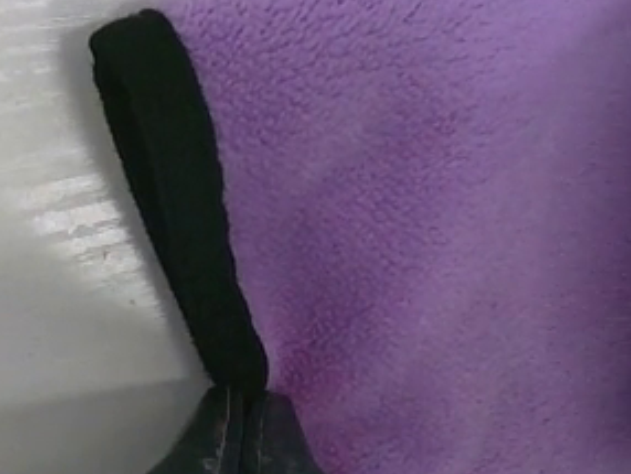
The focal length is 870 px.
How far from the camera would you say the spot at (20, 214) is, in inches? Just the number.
4.7
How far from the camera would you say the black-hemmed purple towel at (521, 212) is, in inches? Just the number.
6.1
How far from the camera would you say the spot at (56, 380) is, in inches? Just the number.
5.0
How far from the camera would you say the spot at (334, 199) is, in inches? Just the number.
5.2
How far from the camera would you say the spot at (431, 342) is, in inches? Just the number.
5.9
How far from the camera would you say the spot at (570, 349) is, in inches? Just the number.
6.8
